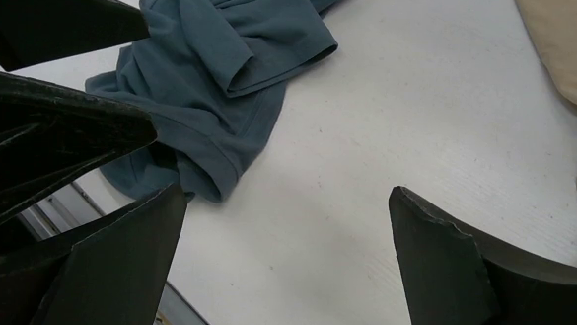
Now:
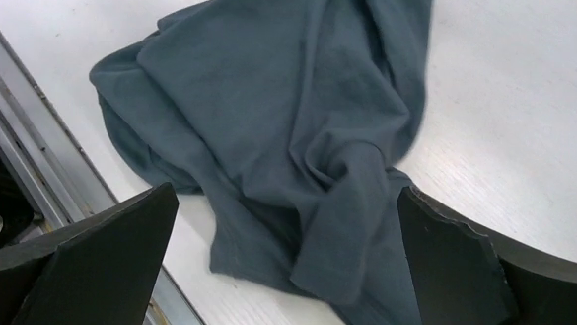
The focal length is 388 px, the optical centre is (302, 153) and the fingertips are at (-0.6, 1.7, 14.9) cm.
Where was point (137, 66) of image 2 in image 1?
[119, 88]
